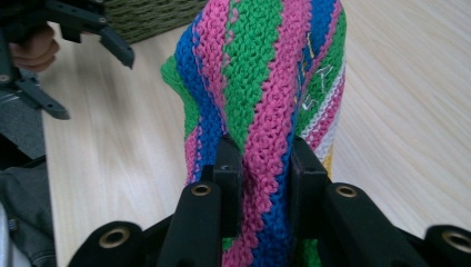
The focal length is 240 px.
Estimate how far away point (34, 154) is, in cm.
101.2
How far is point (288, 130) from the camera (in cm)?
8.4
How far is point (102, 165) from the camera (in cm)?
26.3
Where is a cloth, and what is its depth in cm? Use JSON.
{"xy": [253, 69], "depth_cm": 8.6}
